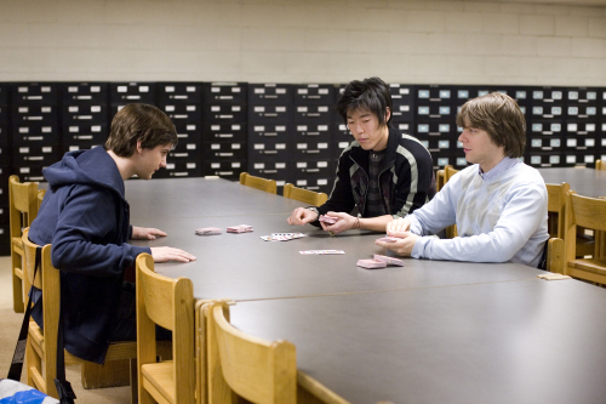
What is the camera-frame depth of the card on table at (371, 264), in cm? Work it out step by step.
Opposite edges: (356, 264), (386, 264)
Real size parallel to the image plane ~ 9.1 cm
Size in pixels = 386 - 356 = 30 px
Focal length ~ 720 px
Depth = focal length * real size / size in pixels = 720 * 9.1 / 30 = 218.4 cm
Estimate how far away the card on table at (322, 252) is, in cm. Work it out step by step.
Opposite edges: (299, 252), (344, 251)
Real size parallel to the image plane ~ 15.1 cm
Size in pixels = sqrt((344 - 299)**2 + (252 - 251)**2) = 45 px
Depth = focal length * real size / size in pixels = 720 * 15.1 / 45 = 241.6 cm
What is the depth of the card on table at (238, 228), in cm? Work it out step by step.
Opposite edges: (226, 230), (253, 228)
Real size parallel to the image plane ~ 10.6 cm
Size in pixels = sqrt((253 - 226)**2 + (230 - 228)**2) = 27 px
Depth = focal length * real size / size in pixels = 720 * 10.6 / 27 = 282.7 cm
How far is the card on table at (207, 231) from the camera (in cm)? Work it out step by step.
Opposite edges: (194, 232), (222, 230)
Real size parallel to the image plane ~ 10.5 cm
Size in pixels = sqrt((222 - 194)**2 + (232 - 230)**2) = 28 px
Depth = focal length * real size / size in pixels = 720 * 10.5 / 28 = 270.0 cm
